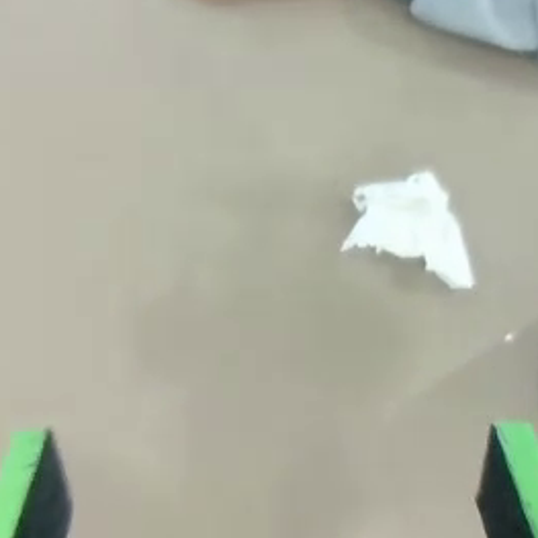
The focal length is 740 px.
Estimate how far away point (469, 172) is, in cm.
50.5
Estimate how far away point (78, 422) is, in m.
0.48
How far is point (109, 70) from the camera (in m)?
0.49
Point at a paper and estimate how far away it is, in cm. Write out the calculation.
Position in the image: (408, 221)
Edge pixels: (353, 200), (464, 238)
Size in pixels = sqrt((464 - 353)^2 + (238 - 200)^2) = 117 px
Real size: about 7.8 cm
Depth = focal length * real size / size in pixels = 740 * 7.8 / 117 = 49.3 cm
